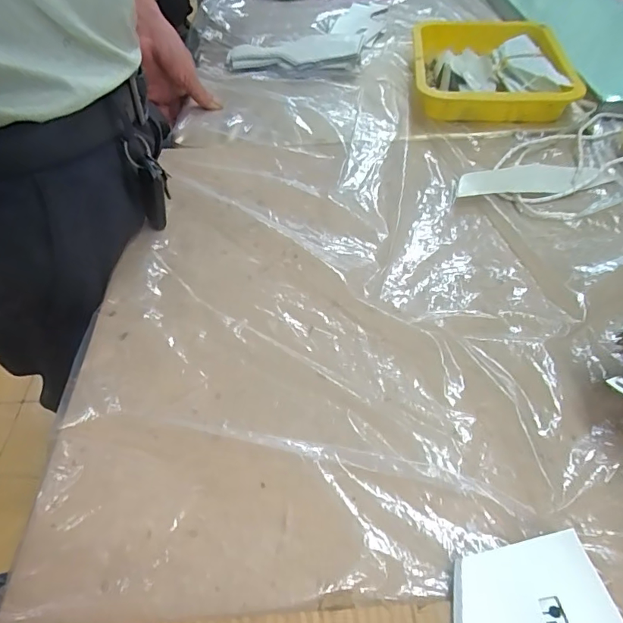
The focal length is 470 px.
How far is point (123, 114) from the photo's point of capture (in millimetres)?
402

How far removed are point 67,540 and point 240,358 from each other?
0.16m

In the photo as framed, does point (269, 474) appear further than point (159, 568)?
Yes

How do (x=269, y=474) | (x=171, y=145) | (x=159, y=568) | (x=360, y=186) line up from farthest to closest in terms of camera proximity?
(x=171, y=145) → (x=360, y=186) → (x=269, y=474) → (x=159, y=568)

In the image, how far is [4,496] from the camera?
39.87 inches

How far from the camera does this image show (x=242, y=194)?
505 mm

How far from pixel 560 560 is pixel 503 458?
2.53 inches

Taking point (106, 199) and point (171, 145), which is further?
point (171, 145)

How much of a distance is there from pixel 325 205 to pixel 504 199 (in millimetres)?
181

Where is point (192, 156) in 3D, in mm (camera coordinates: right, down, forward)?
(-141, -183, 554)

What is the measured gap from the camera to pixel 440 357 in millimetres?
355

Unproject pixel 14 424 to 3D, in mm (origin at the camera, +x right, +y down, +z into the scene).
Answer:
(-714, 270, 1130)

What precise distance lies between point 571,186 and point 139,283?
440mm

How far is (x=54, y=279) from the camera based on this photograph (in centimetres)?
39.4

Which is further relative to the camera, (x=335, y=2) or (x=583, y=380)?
(x=335, y=2)

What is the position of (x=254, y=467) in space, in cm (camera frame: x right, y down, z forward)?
(-3.8, 10.3, 31.0)

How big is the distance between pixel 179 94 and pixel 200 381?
442mm

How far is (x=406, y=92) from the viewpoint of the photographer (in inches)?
24.65

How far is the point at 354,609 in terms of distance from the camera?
25.6cm

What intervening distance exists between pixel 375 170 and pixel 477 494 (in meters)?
0.36

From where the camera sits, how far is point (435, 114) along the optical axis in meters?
0.58

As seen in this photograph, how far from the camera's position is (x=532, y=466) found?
0.986 ft

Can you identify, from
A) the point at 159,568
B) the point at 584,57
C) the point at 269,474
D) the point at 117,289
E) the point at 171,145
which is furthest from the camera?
the point at 584,57
